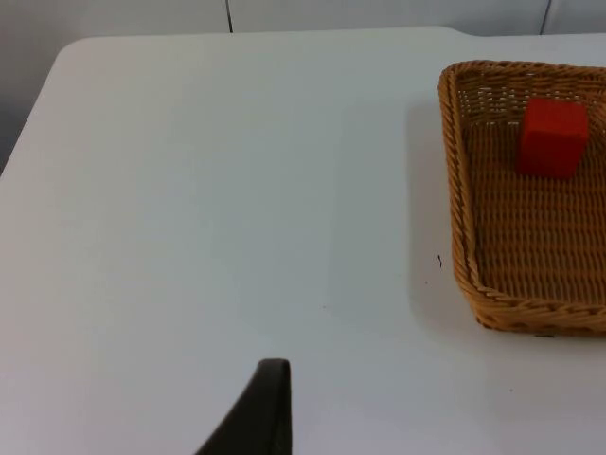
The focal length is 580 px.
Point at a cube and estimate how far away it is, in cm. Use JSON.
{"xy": [554, 137], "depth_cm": 51.2}
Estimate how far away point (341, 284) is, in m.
0.494
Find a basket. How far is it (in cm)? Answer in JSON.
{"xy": [528, 234], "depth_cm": 50.5}
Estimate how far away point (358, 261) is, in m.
0.510
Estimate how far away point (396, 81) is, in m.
0.684
